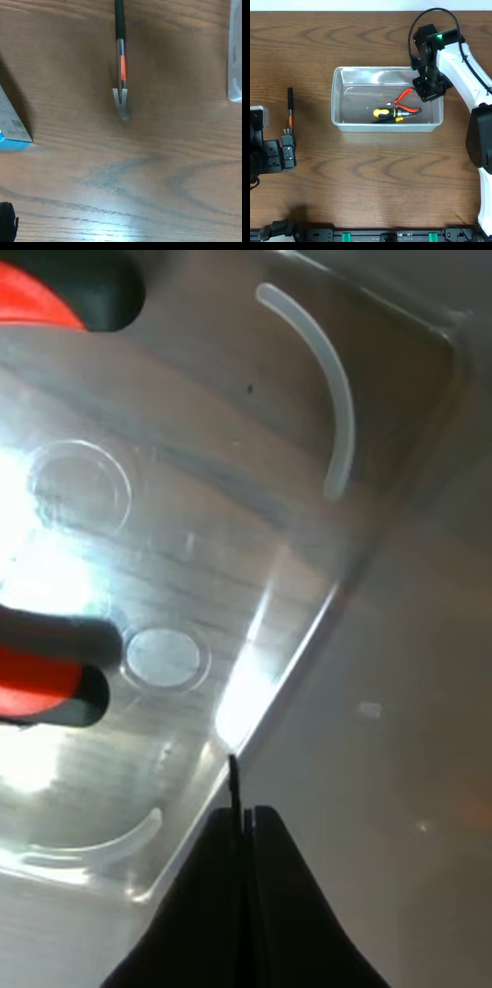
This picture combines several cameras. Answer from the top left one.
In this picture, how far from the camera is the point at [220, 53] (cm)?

34.4

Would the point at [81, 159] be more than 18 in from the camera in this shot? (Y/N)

N

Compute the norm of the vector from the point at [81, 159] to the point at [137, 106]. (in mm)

101

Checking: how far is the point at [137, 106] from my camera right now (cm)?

33.8

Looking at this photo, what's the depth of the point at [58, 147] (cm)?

33.4

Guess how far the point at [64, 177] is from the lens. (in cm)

32.9

